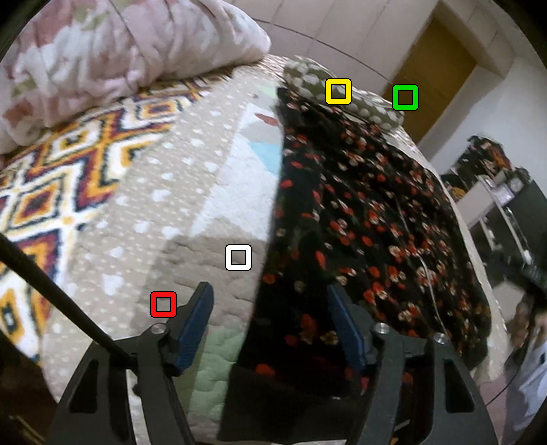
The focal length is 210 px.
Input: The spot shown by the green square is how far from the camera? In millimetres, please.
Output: 2140mm.
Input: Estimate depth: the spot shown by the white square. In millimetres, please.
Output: 167mm.
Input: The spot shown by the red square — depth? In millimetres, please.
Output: 119mm.
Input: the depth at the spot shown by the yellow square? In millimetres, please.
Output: 495mm.
